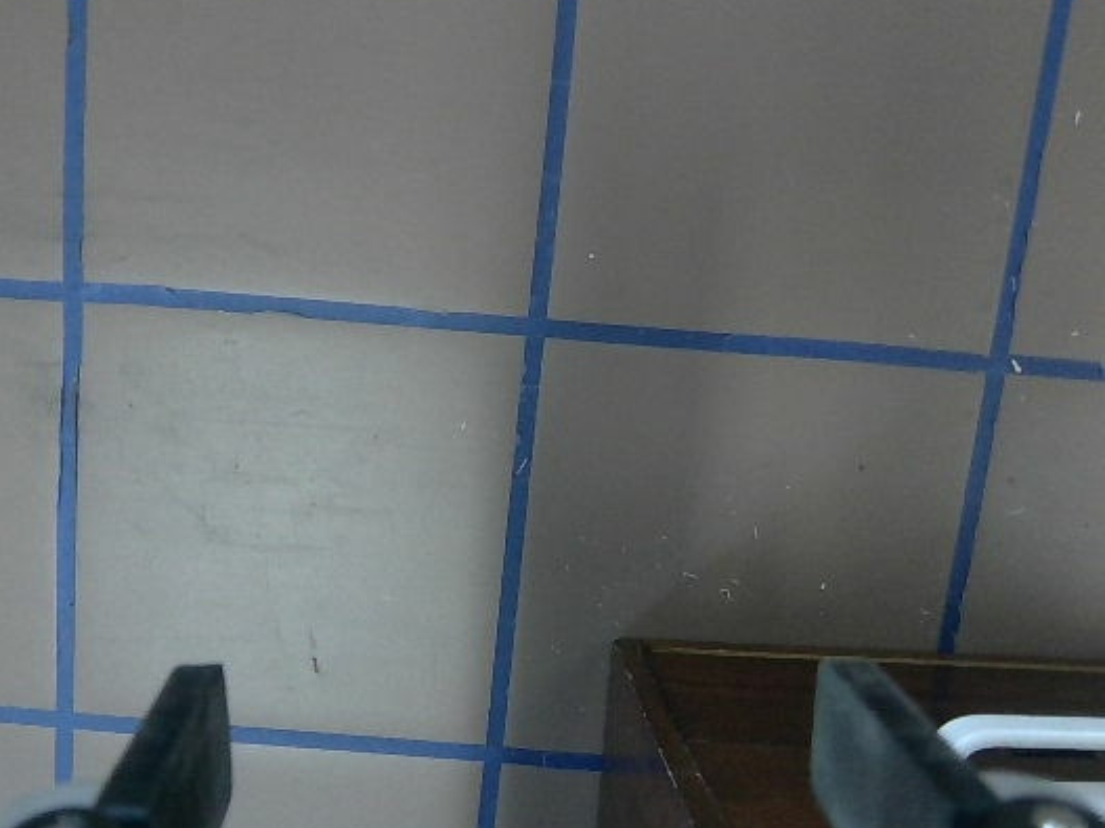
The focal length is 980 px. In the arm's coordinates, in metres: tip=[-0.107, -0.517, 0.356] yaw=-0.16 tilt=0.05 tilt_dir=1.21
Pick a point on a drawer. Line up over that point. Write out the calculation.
Drawer: at (770, 755)
Going straight down, the gripper lands at: (482, 403)
Error right in the image ≈ 0.115 m
Error up in the image ≈ -0.133 m
Image right, in the arm's axes = (cos(yaw), sin(yaw)) = (cos(-0.16), sin(-0.16)) = (0.987, -0.159)
Image up, in the arm's axes = (-sin(yaw), cos(yaw)) = (0.159, 0.987)
Move = error right × image right + error up × image up = 0.115 × (0.987, -0.159) + (-0.133) × (0.159, 0.987) = (0.092, -0.150) m
Goal = tip + move = (-0.107, -0.517) + (0.092, -0.150) = (-0.015, -0.667) m
Distance to move = √(0.092² + (-0.150)²) = 0.176 m
Lined up before moving (within 0.02 m)? 0.176 ≥ 0.02, so no
